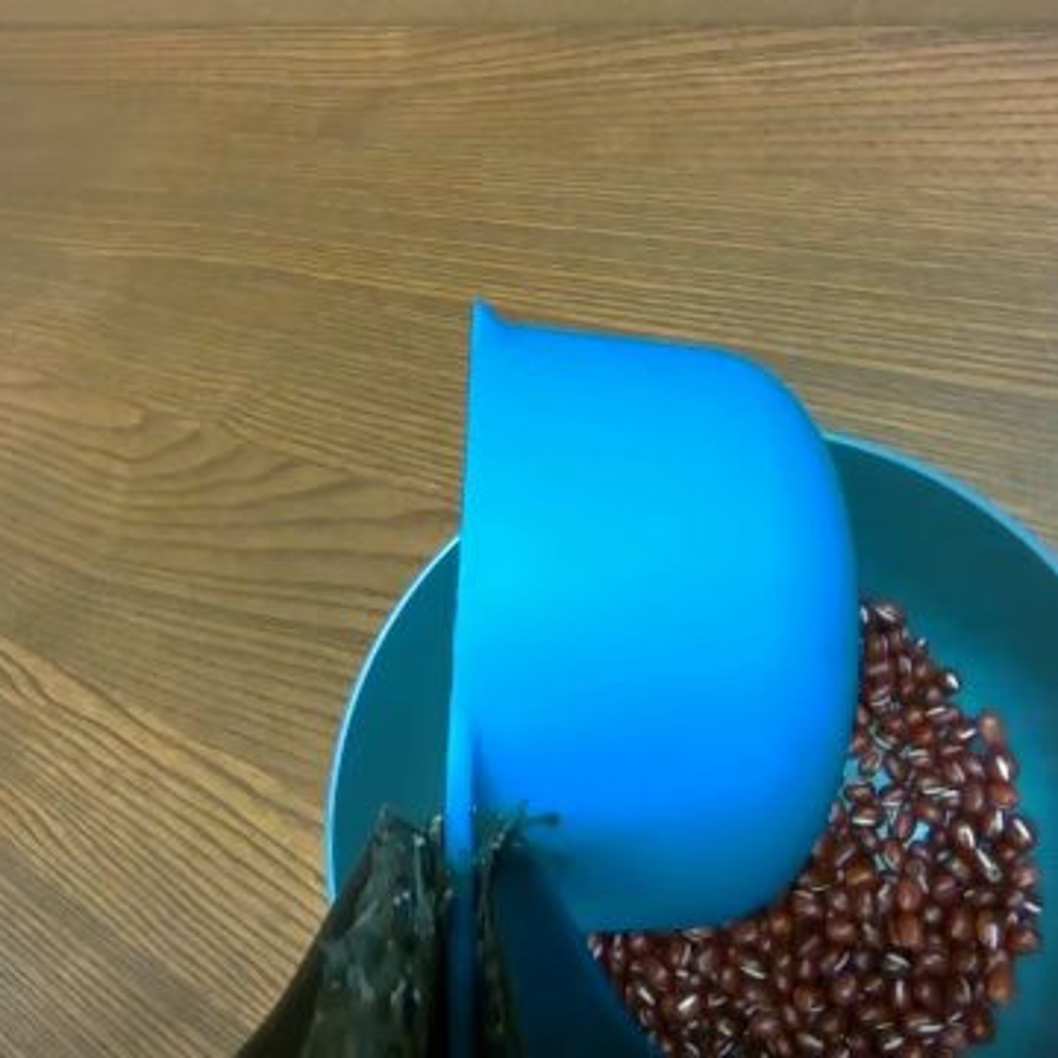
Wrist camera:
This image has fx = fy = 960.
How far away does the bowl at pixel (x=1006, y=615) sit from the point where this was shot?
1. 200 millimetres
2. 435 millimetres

1.

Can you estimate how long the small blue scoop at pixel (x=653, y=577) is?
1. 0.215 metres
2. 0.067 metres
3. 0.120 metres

2.

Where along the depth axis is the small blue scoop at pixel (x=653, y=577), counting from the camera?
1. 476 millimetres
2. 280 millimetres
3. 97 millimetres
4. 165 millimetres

3.

